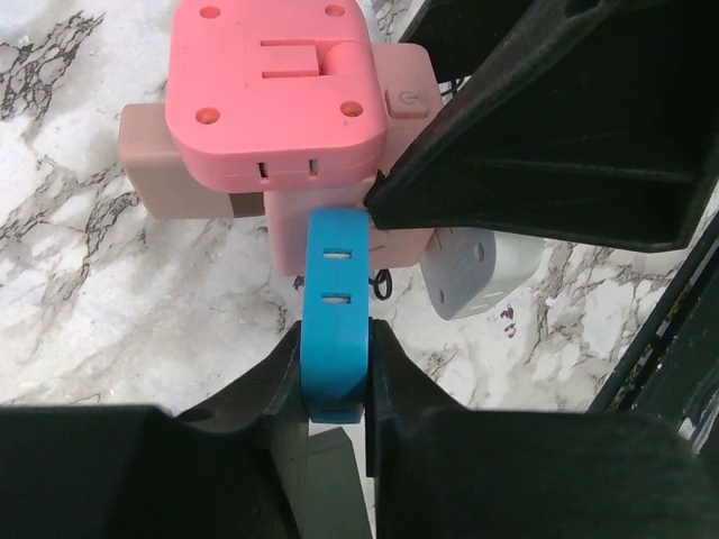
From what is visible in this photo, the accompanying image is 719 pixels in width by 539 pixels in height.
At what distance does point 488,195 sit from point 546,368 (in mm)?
217

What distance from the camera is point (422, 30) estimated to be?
15.2 centimetres

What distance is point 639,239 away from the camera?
0.346 ft

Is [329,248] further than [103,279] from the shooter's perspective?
No

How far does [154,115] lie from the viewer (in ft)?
0.446

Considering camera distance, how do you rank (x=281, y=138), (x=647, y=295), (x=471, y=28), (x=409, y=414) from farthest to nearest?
(x=647, y=295), (x=471, y=28), (x=281, y=138), (x=409, y=414)

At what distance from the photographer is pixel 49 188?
0.711 ft

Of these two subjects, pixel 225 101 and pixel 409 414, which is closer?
pixel 409 414

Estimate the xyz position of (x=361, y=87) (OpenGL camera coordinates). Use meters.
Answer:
(-0.001, 0.049, -0.115)

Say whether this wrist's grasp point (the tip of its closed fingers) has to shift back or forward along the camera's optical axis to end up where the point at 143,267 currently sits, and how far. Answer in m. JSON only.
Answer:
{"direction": "forward", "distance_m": 0.079}

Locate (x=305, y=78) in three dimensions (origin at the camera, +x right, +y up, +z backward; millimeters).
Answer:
(-15, 51, -114)

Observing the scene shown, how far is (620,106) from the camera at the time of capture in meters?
0.090

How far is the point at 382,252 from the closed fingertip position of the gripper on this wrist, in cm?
3.2

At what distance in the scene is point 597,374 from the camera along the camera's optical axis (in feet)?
1.005

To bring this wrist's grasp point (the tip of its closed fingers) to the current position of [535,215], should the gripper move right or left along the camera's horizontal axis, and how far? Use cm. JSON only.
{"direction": "right", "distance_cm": 5.2}

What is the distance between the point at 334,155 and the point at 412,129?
0.037 meters

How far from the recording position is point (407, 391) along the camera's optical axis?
87mm

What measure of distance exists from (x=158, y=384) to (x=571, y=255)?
10.61 inches

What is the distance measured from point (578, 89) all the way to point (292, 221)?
83 millimetres

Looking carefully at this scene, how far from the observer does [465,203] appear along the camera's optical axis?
0.120 metres

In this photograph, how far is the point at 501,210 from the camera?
0.389ft

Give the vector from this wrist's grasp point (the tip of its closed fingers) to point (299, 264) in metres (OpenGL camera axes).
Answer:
(-0.016, 0.023, -0.008)

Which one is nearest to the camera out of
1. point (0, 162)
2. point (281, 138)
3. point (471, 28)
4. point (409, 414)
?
point (409, 414)

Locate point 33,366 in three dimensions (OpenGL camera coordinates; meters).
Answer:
(-0.163, -0.045, -0.214)

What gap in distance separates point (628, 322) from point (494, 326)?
11.0 cm
